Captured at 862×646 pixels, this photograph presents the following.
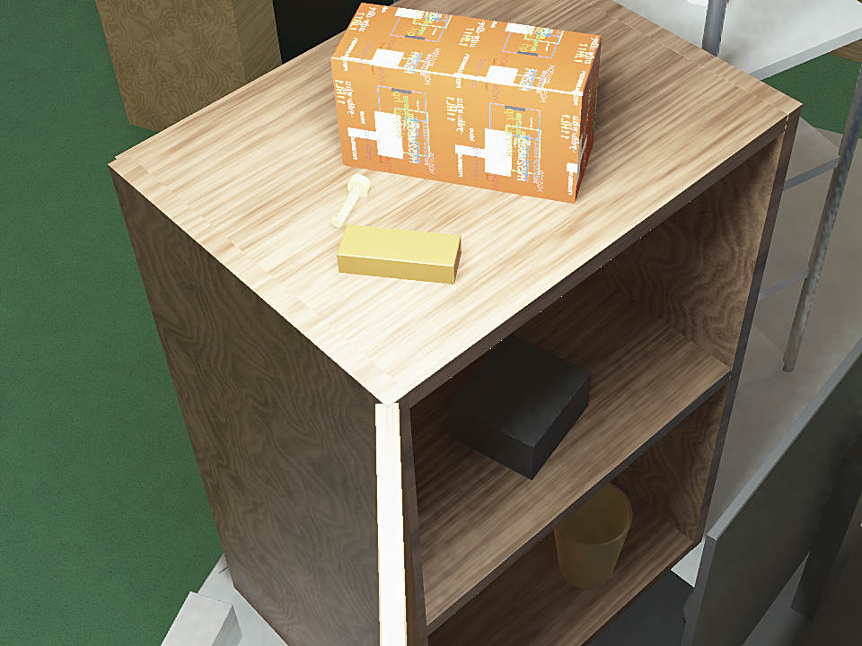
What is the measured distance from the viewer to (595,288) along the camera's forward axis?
1.226 metres

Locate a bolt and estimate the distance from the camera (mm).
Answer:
[356,191], 878 mm

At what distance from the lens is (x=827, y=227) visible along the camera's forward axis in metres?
1.363

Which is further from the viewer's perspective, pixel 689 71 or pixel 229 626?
pixel 229 626

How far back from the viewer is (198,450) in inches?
46.12

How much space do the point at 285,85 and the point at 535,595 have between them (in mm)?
633

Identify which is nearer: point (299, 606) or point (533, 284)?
point (533, 284)

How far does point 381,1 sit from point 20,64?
0.996m

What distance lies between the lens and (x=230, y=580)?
1.382 m

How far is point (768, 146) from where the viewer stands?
967 mm

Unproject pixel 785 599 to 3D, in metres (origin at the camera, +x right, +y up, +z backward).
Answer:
(0.371, -0.290, -1.331)

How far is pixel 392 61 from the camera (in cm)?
83.6

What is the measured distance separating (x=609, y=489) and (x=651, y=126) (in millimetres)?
490

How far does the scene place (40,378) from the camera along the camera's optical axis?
2.680 metres

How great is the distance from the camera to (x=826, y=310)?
5.283 feet

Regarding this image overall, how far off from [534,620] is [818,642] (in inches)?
11.40

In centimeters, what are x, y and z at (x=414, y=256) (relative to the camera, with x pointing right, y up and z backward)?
(-1.1, 4.3, -82.4)

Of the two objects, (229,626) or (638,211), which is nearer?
(638,211)
